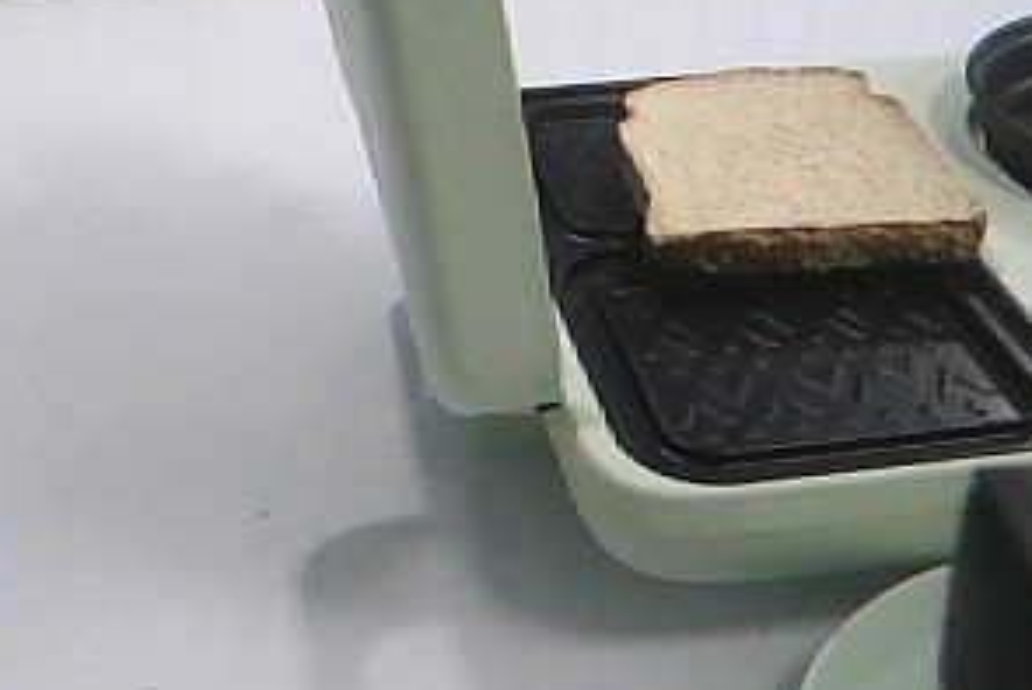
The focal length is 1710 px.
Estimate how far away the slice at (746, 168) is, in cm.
56.5
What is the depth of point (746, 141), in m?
0.593
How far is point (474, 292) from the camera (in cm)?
39.9
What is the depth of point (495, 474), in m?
0.540
